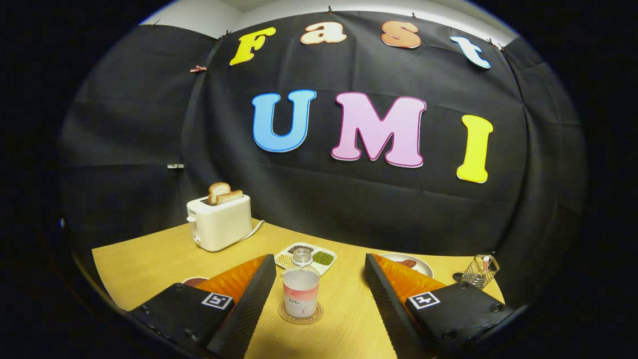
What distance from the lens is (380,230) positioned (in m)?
0.663

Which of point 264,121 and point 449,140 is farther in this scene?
point 264,121

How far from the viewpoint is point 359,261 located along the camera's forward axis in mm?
497

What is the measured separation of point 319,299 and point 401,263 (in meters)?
0.283

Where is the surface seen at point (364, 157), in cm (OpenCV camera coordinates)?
(16.7, -9.4, 65.6)

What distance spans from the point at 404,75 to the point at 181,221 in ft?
5.012

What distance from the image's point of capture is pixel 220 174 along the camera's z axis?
86.8 centimetres

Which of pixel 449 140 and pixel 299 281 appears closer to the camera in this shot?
pixel 299 281

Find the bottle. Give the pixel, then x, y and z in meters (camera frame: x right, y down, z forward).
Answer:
[300,289], at (-0.027, 0.179, 0.216)

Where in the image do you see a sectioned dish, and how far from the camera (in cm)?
(324, 258), 49.1 cm

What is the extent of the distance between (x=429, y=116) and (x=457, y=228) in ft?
1.729

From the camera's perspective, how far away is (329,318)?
25.9 cm

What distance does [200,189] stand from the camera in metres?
0.927

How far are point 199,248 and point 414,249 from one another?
80.4cm

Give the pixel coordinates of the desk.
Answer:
[151, 264]

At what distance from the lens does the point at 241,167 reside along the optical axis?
817 mm

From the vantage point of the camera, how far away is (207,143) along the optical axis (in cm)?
88.0

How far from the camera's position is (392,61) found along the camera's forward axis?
1.890 ft

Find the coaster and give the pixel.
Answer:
(301,320)

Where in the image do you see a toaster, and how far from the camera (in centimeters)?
(220, 222), 47.0 centimeters

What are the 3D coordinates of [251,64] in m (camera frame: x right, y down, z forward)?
(-0.371, -0.711, 0.758)

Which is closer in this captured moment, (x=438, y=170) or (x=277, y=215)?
(x=438, y=170)
